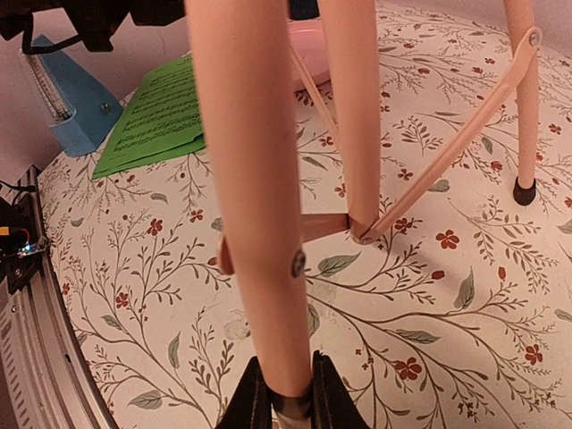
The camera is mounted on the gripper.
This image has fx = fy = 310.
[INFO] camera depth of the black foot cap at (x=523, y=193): 19 centimeters
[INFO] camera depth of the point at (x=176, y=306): 22 centimeters
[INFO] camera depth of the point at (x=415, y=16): 42 centimeters
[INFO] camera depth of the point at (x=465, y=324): 16 centimeters
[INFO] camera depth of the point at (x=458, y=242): 20 centimeters
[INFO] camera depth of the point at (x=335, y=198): 24 centimeters
